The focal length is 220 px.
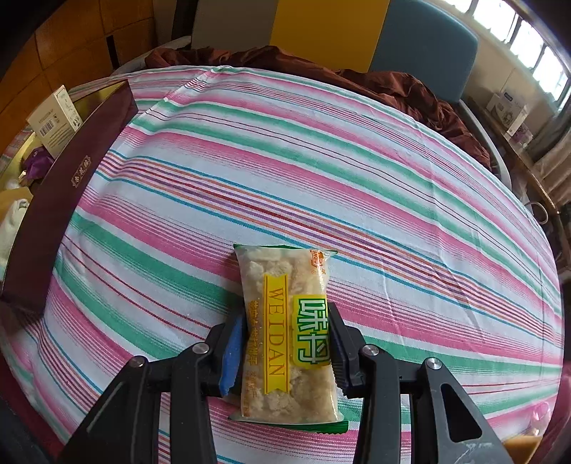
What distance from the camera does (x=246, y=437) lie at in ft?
0.297

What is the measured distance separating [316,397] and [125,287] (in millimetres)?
131

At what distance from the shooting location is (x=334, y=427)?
3.28 inches

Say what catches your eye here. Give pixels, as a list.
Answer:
- gold-lined tin tray (64,200)

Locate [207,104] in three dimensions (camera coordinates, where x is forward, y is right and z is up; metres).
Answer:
(0.208, -0.091, 0.173)

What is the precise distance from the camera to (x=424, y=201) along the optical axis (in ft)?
0.608

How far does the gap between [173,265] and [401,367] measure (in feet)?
0.447

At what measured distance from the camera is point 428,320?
0.134 metres

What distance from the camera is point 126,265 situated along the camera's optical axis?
122mm

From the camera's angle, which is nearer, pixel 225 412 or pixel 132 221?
pixel 225 412

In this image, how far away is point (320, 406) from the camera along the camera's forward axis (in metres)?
0.083

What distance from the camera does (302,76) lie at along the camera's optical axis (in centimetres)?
27.5

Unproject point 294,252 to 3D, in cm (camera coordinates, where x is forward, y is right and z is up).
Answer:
(11.7, 0.6, -0.1)

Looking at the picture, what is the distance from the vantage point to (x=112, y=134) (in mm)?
165

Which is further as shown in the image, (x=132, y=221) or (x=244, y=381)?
(x=132, y=221)

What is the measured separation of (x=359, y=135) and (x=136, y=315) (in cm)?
26.6

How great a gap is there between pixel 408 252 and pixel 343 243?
5.9cm

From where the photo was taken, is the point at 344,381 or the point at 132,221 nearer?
the point at 344,381
